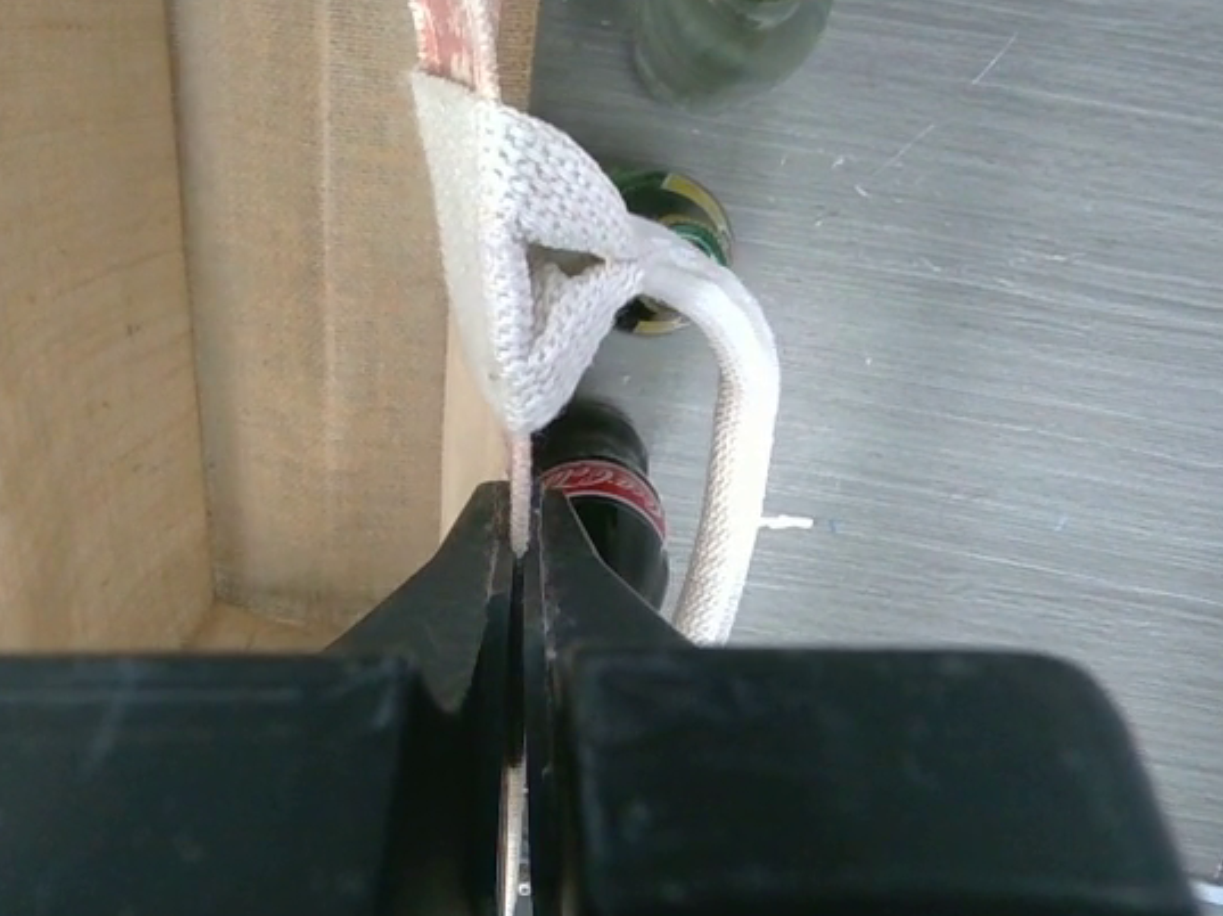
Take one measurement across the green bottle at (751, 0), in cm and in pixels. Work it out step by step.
Physical span ≈ 6.3 cm
Edge pixels: (645, 0), (832, 0)
Apparent span = 832 - 645 = 187 px
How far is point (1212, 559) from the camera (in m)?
0.45
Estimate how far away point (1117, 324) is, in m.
0.43
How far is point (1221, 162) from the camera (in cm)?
41.0
